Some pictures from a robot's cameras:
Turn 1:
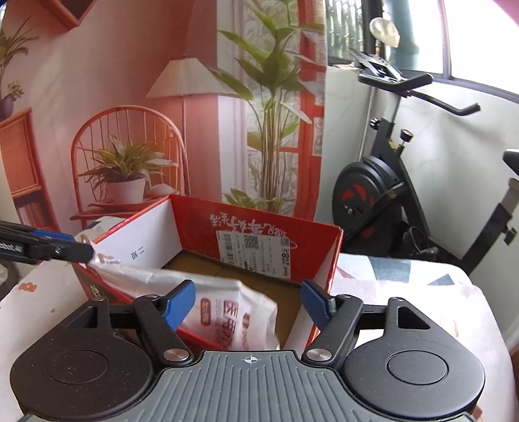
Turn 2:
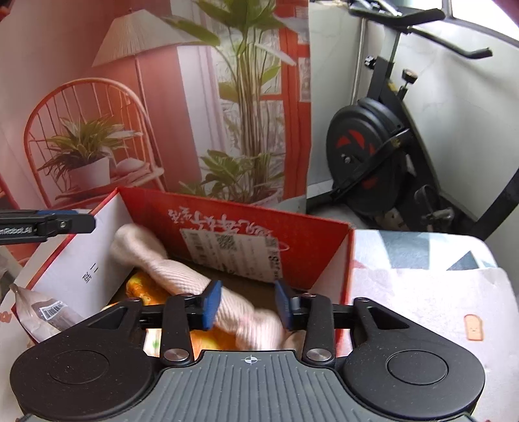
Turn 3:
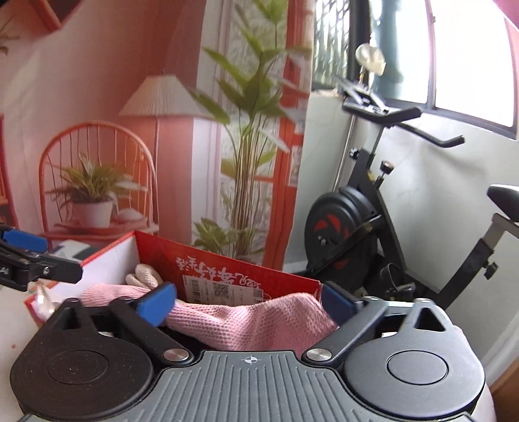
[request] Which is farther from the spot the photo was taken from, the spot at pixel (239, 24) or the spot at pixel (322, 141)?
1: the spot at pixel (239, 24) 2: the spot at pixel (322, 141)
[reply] 2
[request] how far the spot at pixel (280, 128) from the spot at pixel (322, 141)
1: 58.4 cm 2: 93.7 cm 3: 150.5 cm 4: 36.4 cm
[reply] 1
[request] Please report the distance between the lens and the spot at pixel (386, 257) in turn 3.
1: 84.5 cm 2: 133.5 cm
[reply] 1
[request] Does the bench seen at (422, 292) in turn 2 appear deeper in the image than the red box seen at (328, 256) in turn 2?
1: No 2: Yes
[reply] 2
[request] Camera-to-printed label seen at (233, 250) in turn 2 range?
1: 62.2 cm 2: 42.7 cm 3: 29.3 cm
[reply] 3
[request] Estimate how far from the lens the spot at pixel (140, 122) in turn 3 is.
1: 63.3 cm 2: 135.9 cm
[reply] 1
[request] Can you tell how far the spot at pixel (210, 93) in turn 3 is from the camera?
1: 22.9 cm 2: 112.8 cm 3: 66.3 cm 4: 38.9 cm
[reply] 3
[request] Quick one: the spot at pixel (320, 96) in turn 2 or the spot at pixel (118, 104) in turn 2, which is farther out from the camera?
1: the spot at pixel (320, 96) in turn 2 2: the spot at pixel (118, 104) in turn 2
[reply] 1
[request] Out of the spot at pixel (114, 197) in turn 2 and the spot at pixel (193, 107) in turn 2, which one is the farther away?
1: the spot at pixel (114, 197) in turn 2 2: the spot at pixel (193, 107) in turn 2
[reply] 2
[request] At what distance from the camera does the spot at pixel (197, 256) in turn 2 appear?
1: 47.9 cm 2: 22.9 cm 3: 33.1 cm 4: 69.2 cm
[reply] 3
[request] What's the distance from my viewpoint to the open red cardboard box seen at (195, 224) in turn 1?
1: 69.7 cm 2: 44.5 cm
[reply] 2
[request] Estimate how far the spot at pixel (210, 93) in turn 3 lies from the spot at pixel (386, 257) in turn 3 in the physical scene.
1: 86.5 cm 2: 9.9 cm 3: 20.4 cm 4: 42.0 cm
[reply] 1
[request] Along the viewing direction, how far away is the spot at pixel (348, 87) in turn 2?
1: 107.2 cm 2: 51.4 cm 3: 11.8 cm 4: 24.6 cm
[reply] 1
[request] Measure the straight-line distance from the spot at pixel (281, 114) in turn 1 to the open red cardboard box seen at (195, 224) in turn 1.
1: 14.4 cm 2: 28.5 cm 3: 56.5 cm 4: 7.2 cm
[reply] 3
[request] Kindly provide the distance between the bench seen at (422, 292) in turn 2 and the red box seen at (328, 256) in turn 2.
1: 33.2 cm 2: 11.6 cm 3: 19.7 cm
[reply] 3
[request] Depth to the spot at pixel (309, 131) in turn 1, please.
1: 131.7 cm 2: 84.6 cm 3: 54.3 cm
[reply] 2
